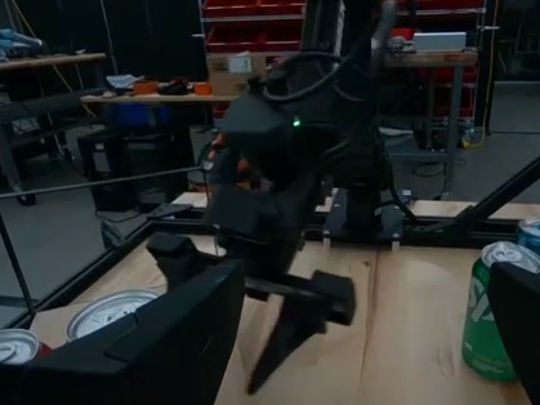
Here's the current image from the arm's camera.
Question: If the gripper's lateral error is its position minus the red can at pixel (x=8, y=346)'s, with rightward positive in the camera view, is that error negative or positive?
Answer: Positive

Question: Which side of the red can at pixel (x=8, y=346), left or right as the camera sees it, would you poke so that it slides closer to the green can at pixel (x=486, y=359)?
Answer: Left

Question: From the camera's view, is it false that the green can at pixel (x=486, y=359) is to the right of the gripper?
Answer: No

